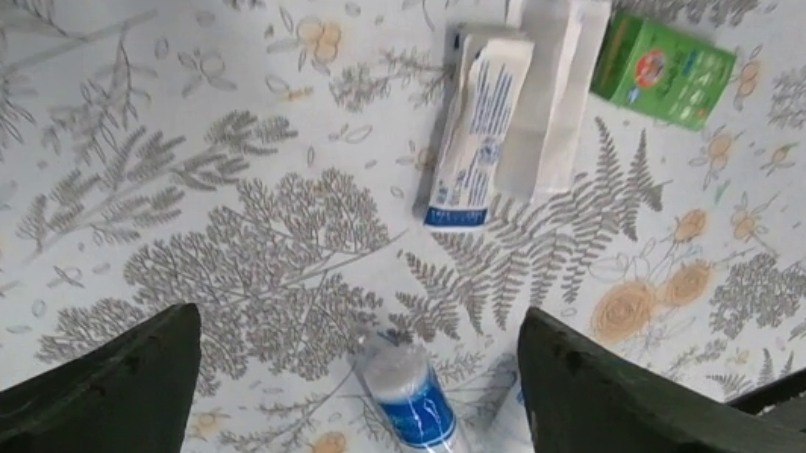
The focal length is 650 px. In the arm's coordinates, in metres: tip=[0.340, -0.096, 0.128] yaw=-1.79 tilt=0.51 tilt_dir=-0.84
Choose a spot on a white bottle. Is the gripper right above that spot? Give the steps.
White bottle: at (399, 374)
Where the gripper would land: (262, 153)
Offset right in the picture ≈ 0.051 m
Offset up in the picture ≈ -0.101 m
Picture right, in the arm's axes = (cos(yaw), sin(yaw)) = (cos(-1.79), sin(-1.79)) = (-0.217, -0.976)
Picture up, in the arm's axes = (-sin(yaw), cos(yaw)) = (0.976, -0.217)
Move = offset right × picture right + offset up × picture up = 0.051 × (-0.217, -0.976) + (-0.101) × (0.976, -0.217) = (-0.110, -0.028) m
New position = tip + move = (0.340, -0.096) + (-0.110, -0.028) = (0.230, -0.124) m
Distance to move = √((-0.110)² + (-0.028)²) = 0.114 m
Lined up (within 0.02 m)? 0.114 ≥ 0.02, so no
